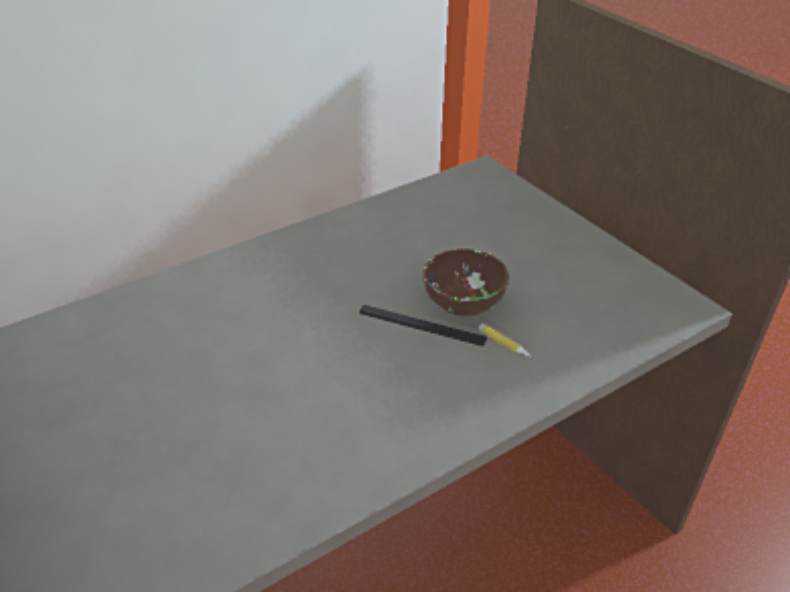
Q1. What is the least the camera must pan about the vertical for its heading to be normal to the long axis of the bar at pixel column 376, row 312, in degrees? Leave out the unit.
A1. 22

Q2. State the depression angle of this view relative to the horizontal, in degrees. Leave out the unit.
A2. 38

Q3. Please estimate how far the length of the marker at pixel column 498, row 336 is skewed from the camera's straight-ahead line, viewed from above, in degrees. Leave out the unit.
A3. 46

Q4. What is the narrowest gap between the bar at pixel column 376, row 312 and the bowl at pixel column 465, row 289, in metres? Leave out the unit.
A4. 0.02

